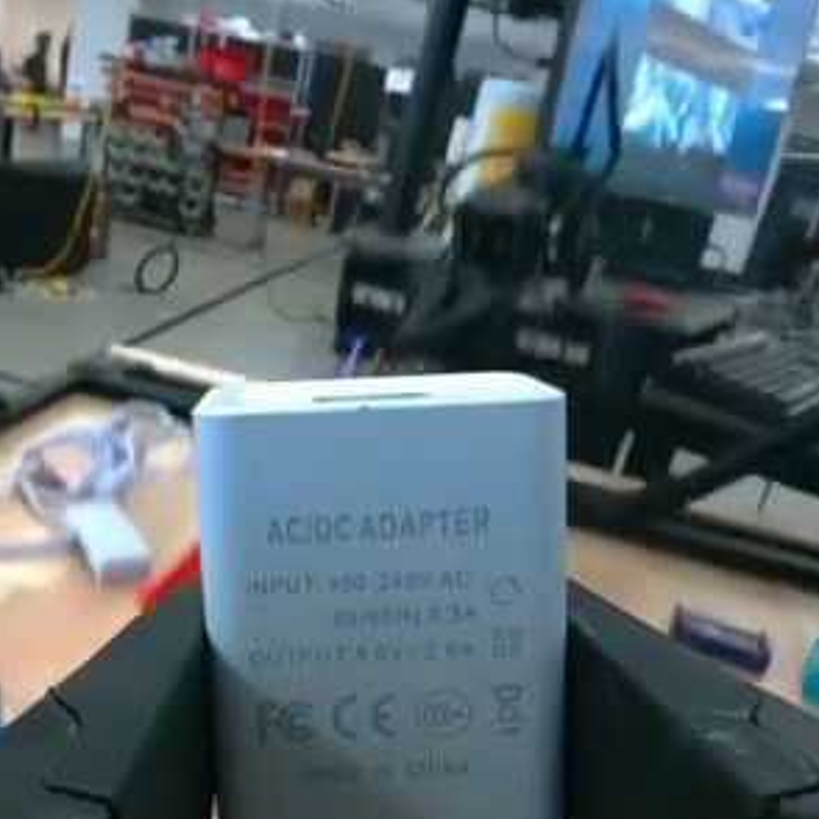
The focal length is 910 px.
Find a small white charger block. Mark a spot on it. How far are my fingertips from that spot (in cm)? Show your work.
Where the fingertips would meet: pixel (381, 614), depth ≈ 11.0 cm
Small white charger block: pixel (380, 480), depth ≈ 8.3 cm
Forward = object depth − fingertip depth = 8.3 − 11.0 = -2.7 cm
Right of the fingertips ≈ -0.3 cm
Down from the fingertips ≈ -1.7 cm
Straight-line distance = √(forward² + right² + down²) = √((-2.7)² + (-0.3)² + (-1.7)²) = 3.2 cm
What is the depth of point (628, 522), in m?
0.765
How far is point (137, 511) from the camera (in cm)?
63.3
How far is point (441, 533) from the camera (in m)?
0.084
